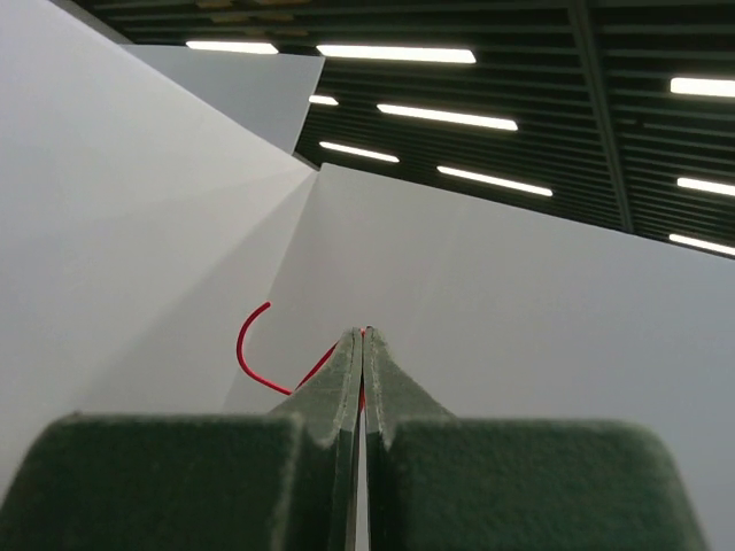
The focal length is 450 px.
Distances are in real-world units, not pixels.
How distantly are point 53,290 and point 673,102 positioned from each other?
2550mm

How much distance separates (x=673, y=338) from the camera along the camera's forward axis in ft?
1.99

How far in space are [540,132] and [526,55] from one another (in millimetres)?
695

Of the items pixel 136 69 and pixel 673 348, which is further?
pixel 136 69

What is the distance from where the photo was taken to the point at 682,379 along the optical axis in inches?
23.22

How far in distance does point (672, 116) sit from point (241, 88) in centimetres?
209.0

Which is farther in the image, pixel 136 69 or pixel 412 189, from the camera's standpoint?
pixel 412 189

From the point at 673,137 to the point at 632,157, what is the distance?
1.209ft

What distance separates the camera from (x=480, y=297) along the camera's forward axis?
30.31 inches

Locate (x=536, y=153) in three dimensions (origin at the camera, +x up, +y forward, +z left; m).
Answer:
(0.910, 3.209, -1.207)

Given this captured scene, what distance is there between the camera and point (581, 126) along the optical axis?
2657 millimetres

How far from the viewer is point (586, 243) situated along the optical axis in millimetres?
694

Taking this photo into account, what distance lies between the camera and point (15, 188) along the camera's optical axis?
2.190 ft

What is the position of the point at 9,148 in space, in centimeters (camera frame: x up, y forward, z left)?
(19.2, 64.8, 52.1)

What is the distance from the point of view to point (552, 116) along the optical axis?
2686 mm

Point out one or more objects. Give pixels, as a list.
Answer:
- red cable [240,346]

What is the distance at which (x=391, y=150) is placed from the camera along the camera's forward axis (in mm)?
4410

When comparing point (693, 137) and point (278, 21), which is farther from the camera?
point (278, 21)
